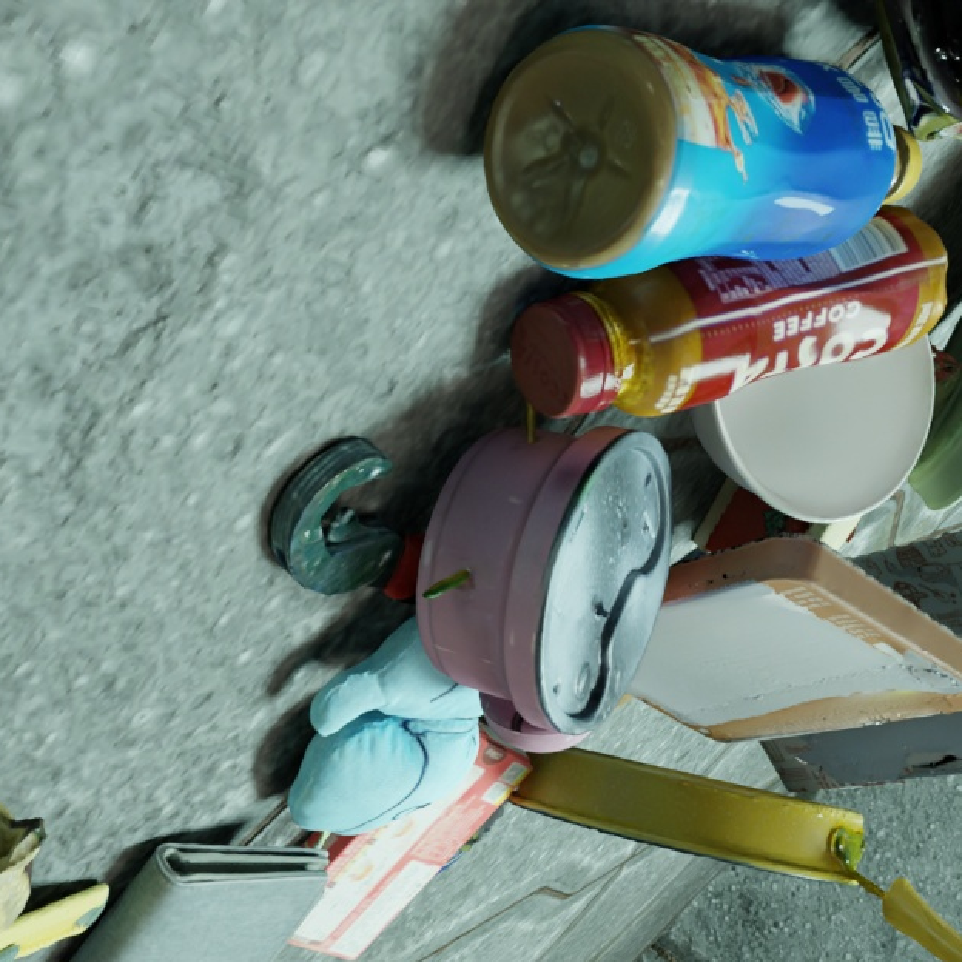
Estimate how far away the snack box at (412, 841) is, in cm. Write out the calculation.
Edge pixels: (496, 744), (298, 947)
Actual size ≈ 15.0 cm
Size in pixels = √((496 − 298)² + (947 − 744)²) = 284 px
Focal length ≈ 1410 px
Depth = focal length × actual size / size in pixels = 1410 × 15.0 / 284 = 74.5 cm
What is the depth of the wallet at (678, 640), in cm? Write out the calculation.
Edge pixels: (729, 554), (672, 719)
Actual size ≈ 11.0 cm
Size in pixels = √((729 − 672)² + (719 − 554)²) = 175 px
Depth = focal length × actual size / size in pixels = 1410 × 11.0 / 175 = 88.6 cm
